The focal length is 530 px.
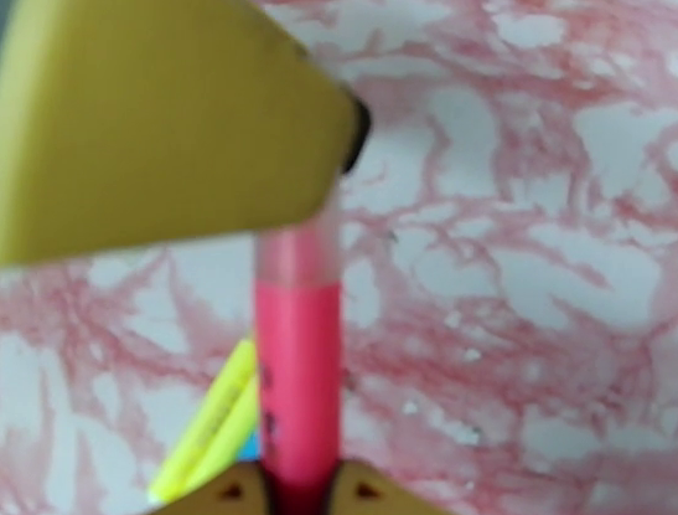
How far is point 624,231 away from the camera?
232mm

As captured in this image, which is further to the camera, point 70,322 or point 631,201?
point 70,322

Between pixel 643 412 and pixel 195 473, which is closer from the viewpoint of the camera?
pixel 643 412

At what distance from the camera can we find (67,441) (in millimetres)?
261

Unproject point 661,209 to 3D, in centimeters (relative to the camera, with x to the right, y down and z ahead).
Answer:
(17.1, -2.3, 23.0)

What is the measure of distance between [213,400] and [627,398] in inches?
7.70

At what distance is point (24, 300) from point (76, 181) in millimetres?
347

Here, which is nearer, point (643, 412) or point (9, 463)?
point (643, 412)

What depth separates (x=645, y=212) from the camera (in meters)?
0.232

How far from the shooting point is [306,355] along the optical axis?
82 mm

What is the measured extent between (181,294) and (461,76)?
211 mm

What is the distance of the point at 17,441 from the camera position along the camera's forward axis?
0.269 meters

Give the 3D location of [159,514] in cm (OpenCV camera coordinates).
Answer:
(-2.8, 4.1, 7.0)

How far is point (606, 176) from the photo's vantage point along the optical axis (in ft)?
0.808

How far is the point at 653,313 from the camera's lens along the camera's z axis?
0.693ft

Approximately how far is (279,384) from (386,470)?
156 mm

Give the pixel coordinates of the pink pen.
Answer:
(298, 376)

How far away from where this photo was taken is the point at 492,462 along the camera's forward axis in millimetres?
206
